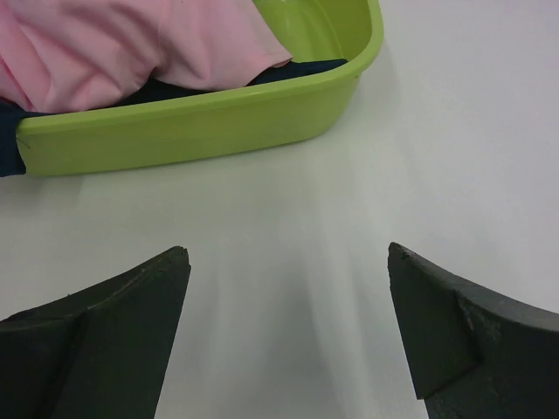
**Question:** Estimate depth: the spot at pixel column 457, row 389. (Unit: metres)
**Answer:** 0.087

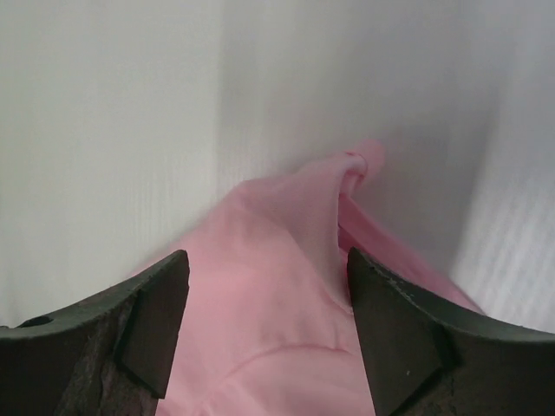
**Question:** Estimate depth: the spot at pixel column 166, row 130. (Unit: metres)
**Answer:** 0.200

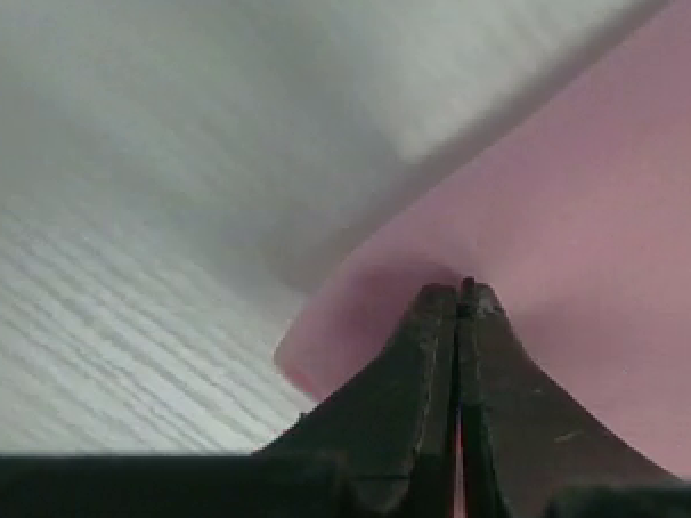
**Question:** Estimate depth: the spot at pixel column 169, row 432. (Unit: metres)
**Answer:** 0.169

